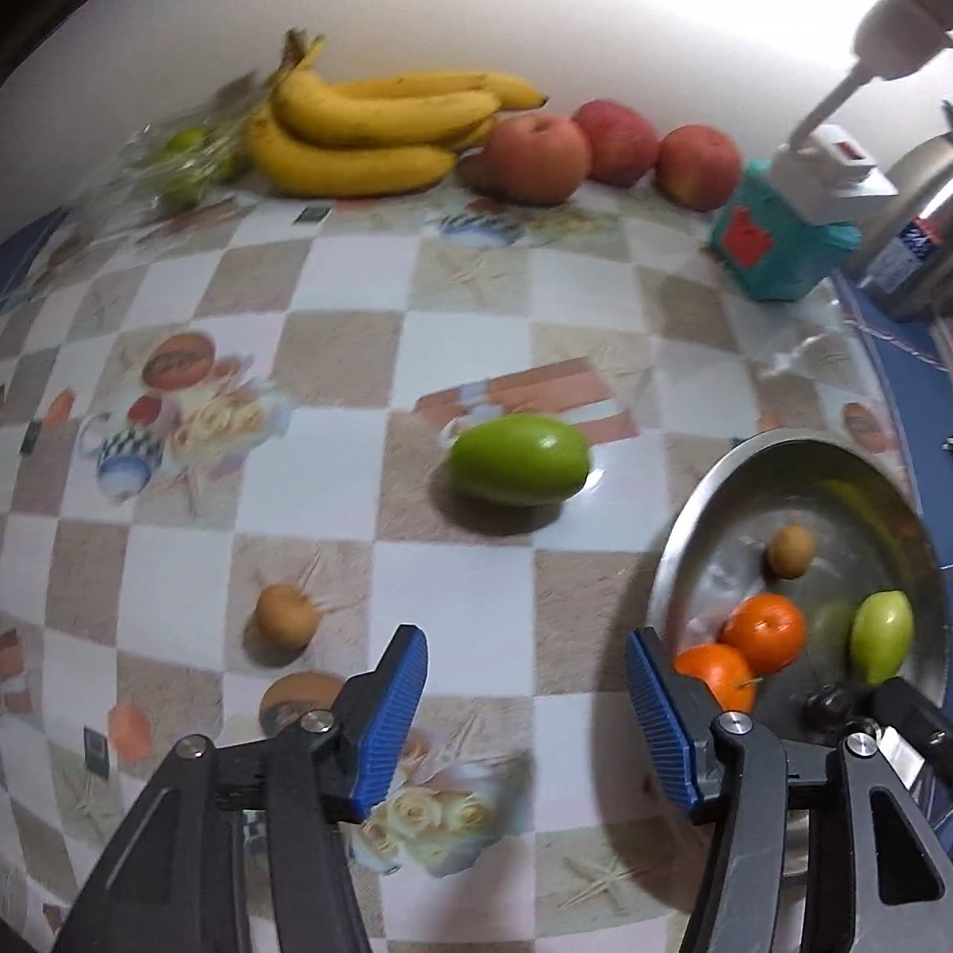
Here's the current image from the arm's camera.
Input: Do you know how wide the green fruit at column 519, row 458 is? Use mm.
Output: 35 millimetres.
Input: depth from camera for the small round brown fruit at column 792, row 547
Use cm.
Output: 19.0 centimetres.
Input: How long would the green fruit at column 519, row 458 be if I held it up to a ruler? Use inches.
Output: 2.2 inches.
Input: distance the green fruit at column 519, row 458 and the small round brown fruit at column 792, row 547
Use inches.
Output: 5.5 inches.
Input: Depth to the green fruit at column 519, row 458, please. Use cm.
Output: 16.7 centimetres.
